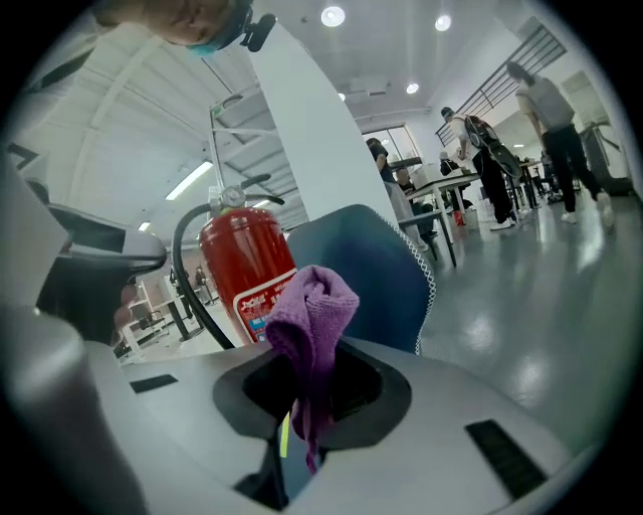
distant one of the cloth at <312, 317>, pixel <231, 253>:
pixel <231, 253>
distance camera to the extinguisher at <246, 273> (centimeters):
16.7
camera depth of pixel <293, 354> (centimeters):
7.5
pixel <312, 196> or pixel <452, 269> in front:
pixel <312, 196>
pixel <320, 230> camera range (centimeters):
39.4
depth reading for pixel <262, 156> (centimeters):
84.6
the extinguisher at <246, 273> to the cloth at <312, 317> straight line (centimeters):
12.1
